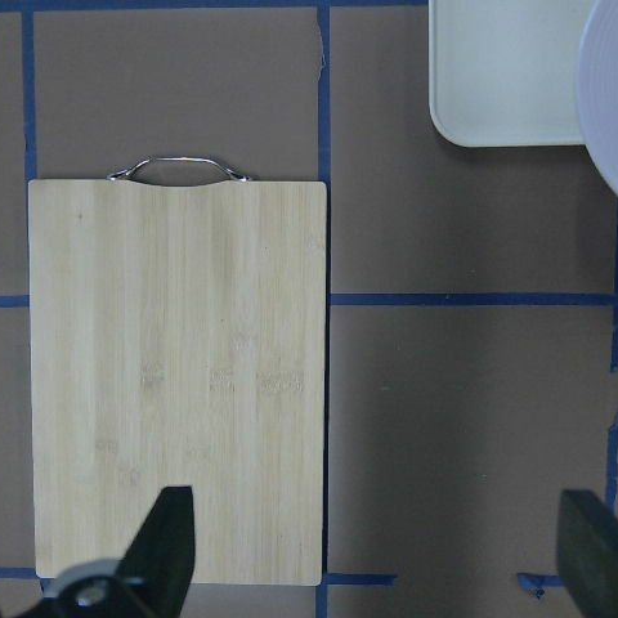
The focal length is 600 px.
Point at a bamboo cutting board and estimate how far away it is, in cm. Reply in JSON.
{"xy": [178, 374], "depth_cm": 49.1}
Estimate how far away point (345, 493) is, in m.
0.50
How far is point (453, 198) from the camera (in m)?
0.48
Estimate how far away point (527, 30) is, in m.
0.47
